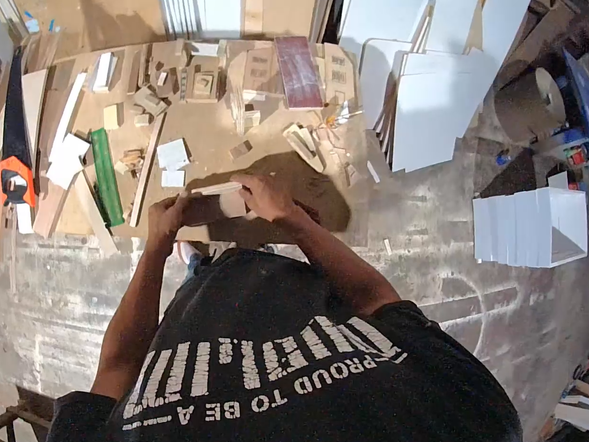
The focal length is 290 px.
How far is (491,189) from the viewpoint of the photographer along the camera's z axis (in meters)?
1.697

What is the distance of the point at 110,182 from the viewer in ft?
1.929

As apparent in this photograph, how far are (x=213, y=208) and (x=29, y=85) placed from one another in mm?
639

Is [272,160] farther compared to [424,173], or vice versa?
[424,173]

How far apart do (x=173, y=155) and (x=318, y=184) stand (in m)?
0.349

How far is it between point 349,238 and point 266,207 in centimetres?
25.3

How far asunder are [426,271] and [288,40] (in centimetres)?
143.9

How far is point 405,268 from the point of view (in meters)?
1.570

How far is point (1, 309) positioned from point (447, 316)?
3.041m

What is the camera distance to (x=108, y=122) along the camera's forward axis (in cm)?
59.1

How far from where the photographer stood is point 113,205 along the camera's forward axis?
0.585 metres

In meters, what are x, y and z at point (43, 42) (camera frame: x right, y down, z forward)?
(-0.751, -0.585, 0.529)

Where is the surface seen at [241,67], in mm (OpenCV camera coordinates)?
(-119, -384, 652)

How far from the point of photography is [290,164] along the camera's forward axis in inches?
26.69

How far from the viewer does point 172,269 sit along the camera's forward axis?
4.674ft

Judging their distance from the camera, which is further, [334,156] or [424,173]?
[424,173]

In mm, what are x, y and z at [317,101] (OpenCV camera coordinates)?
(63, -285, 662)

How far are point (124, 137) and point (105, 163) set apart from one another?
0.080 metres

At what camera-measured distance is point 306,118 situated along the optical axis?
26.81 inches

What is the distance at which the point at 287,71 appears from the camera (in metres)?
0.645

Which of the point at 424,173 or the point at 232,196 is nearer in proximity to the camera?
the point at 232,196
